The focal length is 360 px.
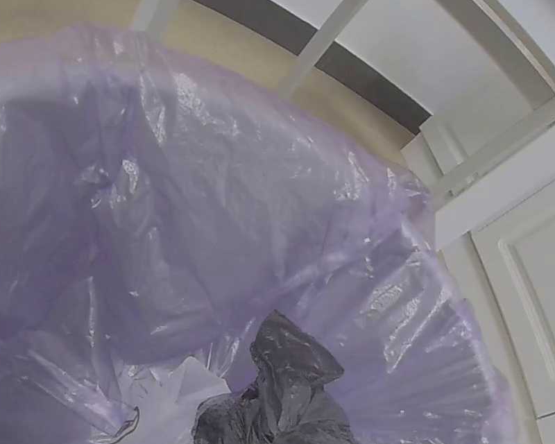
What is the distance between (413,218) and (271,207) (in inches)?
2.58

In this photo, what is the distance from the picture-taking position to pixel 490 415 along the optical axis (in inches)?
4.68

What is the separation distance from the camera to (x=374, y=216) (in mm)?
161

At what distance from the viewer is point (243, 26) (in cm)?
96.0

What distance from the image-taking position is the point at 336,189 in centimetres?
16.1

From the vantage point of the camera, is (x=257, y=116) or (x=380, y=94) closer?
(x=257, y=116)

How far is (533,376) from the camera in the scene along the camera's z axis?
49.5cm

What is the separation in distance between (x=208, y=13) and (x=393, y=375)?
98.3cm

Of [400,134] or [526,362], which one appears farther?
[400,134]

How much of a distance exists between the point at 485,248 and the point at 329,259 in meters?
0.66

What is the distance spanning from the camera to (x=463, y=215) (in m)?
0.24

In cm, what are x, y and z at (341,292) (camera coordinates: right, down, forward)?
(2.9, 3.1, 16.1)

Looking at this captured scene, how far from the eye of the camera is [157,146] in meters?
0.13

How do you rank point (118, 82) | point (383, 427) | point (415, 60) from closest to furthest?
1. point (118, 82)
2. point (383, 427)
3. point (415, 60)

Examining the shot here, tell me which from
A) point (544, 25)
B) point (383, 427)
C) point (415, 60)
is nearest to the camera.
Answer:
point (383, 427)

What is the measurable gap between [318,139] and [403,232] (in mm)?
56

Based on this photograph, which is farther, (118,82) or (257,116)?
(257,116)

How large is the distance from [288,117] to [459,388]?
13.7 cm

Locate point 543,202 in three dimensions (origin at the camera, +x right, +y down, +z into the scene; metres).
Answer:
(0.506, -0.063, 0.601)

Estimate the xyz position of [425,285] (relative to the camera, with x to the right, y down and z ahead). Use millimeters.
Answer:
(67, 27, 154)

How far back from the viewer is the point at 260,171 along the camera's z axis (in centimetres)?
15.2

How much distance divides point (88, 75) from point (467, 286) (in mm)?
765

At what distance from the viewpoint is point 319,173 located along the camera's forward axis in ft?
0.52
